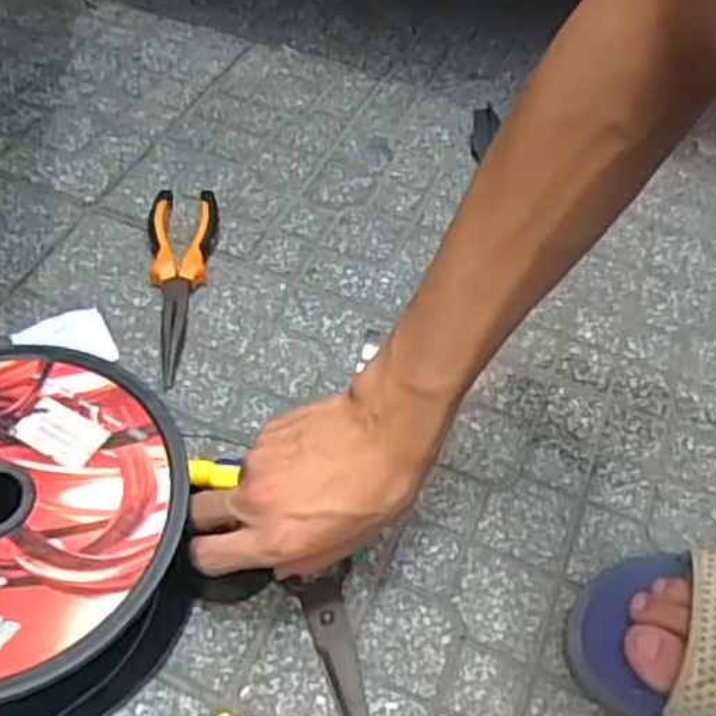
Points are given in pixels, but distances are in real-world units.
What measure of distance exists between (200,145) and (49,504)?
0.424m

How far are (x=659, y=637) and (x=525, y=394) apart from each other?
0.635 ft

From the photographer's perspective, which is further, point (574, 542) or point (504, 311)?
point (574, 542)

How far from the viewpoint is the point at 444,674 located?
0.519 m

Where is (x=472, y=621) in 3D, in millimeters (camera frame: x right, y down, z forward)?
(69, 158, 539)

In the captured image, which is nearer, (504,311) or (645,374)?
(504,311)

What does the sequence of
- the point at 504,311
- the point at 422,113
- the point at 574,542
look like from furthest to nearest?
the point at 422,113 → the point at 574,542 → the point at 504,311

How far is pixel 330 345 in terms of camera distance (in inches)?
25.93

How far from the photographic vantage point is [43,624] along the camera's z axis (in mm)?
430

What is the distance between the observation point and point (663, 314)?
2.297ft

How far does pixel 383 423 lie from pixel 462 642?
169 mm

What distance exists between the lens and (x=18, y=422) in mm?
493

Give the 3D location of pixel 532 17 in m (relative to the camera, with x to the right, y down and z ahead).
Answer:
(0.211, -0.414, 1.018)

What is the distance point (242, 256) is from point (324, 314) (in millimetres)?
92

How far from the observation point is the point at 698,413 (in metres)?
0.643

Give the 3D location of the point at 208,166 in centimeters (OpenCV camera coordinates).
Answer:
(-13.6, -17.5, 77.1)

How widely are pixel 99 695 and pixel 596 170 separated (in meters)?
0.384

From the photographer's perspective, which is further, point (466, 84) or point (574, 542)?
point (466, 84)

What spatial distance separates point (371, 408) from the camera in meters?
0.448

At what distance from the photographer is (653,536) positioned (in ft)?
1.900

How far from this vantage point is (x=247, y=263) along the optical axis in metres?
0.704

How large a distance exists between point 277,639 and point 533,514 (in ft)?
0.610

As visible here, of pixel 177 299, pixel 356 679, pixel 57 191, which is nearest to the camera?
pixel 356 679
